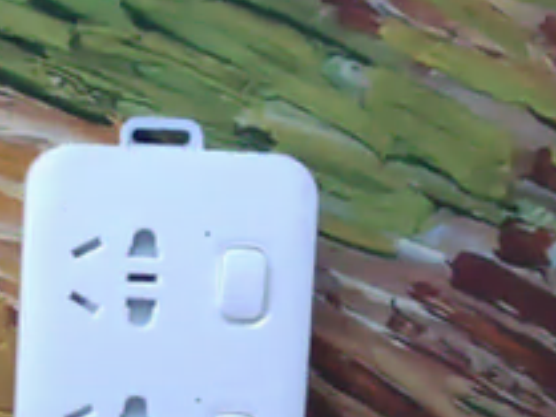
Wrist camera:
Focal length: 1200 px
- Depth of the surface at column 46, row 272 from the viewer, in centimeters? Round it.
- roughly 29 centimeters
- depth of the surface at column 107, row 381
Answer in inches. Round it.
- roughly 12 inches
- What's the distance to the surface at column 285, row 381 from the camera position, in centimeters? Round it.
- roughly 30 centimeters
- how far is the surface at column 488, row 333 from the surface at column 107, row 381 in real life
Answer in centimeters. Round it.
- roughly 11 centimeters
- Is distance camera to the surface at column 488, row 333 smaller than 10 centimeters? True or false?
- false
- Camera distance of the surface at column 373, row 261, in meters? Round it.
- roughly 0.34 meters
